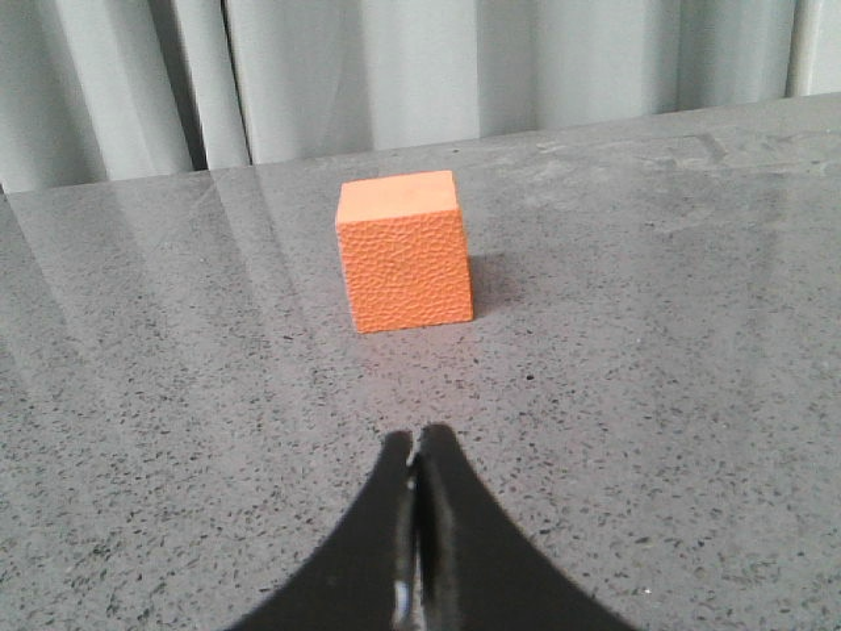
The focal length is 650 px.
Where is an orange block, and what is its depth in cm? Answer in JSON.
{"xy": [398, 222], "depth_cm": 29.3}
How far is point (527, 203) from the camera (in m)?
0.460
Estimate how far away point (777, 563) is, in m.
0.180
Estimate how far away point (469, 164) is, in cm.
56.5
